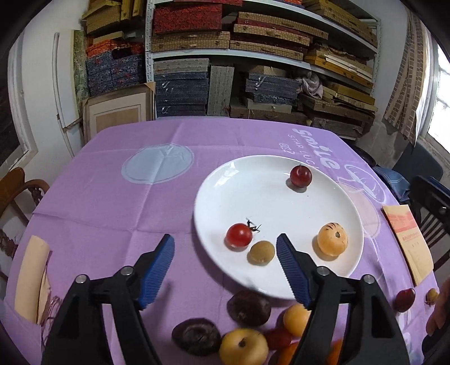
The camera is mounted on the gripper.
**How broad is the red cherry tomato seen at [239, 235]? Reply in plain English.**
The true width of the red cherry tomato seen at [239, 235] is 31 millimeters.

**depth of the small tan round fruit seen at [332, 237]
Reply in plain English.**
Measured from the camera, the small tan round fruit seen at [332, 237] is 186 millimeters away.

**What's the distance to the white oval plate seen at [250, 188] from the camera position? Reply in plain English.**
From the lens, the white oval plate seen at [250, 188] is about 292 millimeters away.

